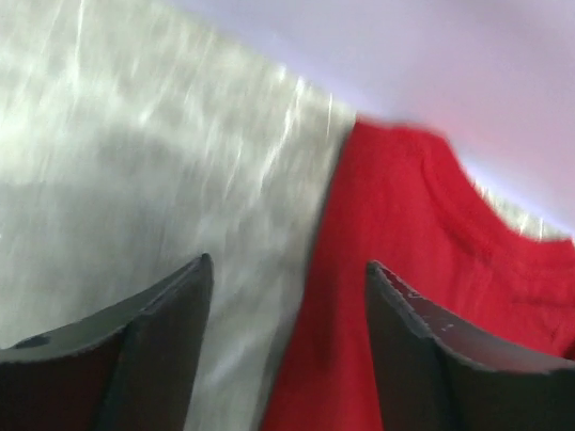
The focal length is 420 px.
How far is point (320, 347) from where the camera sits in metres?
0.173

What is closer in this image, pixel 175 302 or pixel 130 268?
pixel 175 302

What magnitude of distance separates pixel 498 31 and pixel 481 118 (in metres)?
0.056

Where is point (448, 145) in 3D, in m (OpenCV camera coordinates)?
(0.081, -0.035, 0.208)

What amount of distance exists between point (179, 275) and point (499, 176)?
0.610 feet

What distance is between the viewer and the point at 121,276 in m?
0.140

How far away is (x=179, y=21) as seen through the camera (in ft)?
0.490

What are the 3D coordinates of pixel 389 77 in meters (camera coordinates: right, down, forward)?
(0.041, -0.056, 0.167)

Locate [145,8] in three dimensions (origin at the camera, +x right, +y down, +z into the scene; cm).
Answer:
(-4.8, -7.1, 14.4)

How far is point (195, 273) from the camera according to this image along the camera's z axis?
0.129m

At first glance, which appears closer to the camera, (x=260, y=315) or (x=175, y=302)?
(x=175, y=302)

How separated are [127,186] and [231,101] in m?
0.049

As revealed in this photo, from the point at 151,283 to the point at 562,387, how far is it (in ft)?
0.422

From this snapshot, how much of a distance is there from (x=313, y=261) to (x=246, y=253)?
3.0 centimetres

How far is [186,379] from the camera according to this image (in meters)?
0.122

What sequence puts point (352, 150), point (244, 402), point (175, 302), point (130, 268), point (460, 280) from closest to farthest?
point (175, 302) < point (130, 268) < point (244, 402) < point (352, 150) < point (460, 280)

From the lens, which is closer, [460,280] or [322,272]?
[322,272]

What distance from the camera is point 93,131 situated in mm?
136

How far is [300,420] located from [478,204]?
0.140 meters

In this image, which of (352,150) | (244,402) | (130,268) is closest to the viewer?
(130,268)

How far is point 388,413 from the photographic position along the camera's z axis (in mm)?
106

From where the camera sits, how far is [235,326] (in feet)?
0.524

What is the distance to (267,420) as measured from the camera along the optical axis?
165mm
